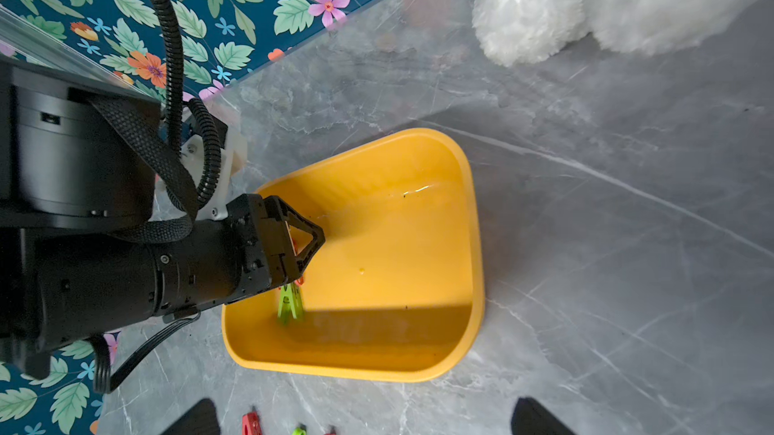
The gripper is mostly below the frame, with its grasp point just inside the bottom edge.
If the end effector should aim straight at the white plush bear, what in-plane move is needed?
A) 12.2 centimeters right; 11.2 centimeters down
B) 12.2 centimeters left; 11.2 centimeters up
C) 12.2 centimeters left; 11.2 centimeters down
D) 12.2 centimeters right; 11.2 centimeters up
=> D)
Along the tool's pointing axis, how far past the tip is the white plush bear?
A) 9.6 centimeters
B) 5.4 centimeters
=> A)
